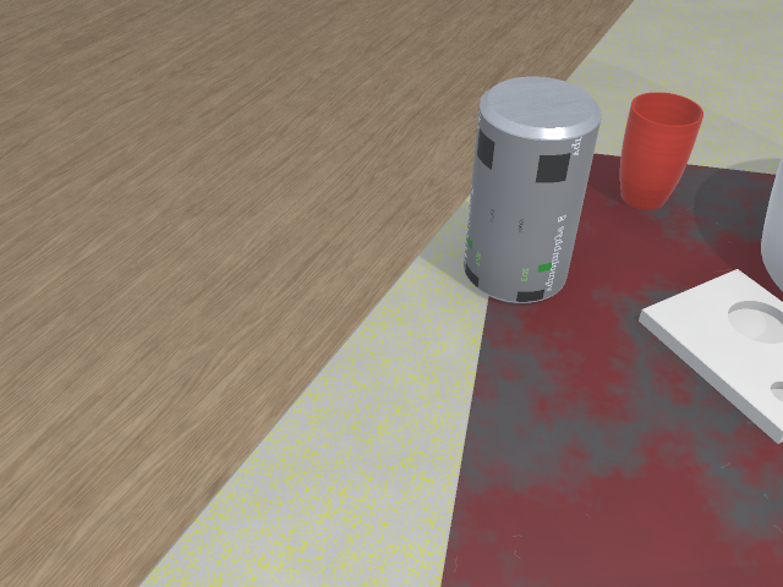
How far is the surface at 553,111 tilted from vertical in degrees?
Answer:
Approx. 90°.
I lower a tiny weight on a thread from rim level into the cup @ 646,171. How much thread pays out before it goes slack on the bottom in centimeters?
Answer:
Approx. 6.9 cm.
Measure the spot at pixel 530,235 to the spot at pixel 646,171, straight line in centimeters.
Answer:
Approx. 13.9 cm.
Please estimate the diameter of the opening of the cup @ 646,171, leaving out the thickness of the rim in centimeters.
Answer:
Approx. 4.4 cm.
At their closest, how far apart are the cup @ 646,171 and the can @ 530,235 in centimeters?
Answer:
Approx. 7.9 cm.
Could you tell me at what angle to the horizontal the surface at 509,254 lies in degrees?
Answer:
Approx. 90°.
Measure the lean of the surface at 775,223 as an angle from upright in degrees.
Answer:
Approx. 6°.
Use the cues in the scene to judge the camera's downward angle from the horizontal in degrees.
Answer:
Approx. 42°.
